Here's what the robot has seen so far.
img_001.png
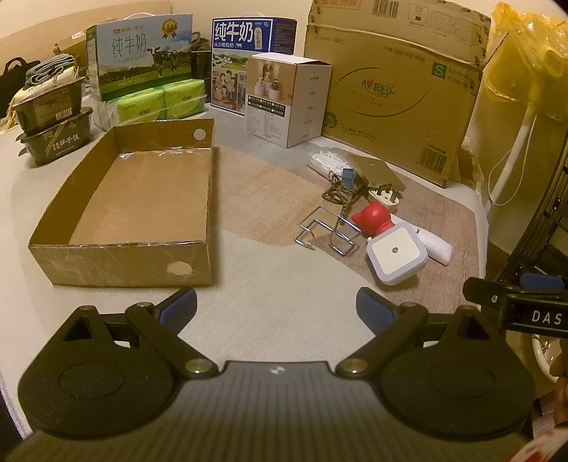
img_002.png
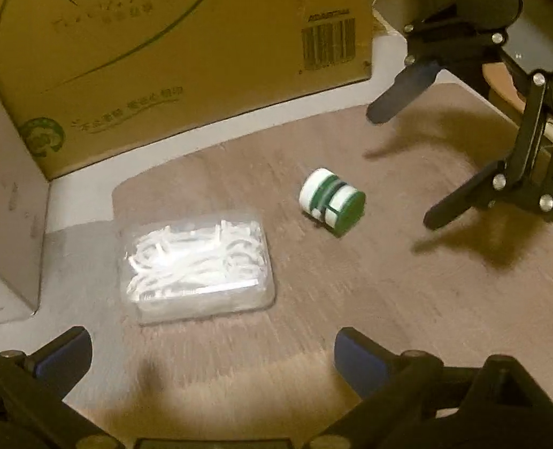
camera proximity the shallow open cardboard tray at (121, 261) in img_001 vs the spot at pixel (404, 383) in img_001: the spot at pixel (404, 383) in img_001
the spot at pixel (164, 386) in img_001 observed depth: 2 inches
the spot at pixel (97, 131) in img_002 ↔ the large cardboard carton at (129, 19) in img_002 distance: 4 inches
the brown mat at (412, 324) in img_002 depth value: 8 inches
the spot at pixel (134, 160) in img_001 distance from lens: 18 inches
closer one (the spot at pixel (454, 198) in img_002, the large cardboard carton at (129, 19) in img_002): the spot at pixel (454, 198) in img_002
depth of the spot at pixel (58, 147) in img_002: 11 inches
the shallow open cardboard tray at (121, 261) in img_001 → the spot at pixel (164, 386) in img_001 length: 9 inches
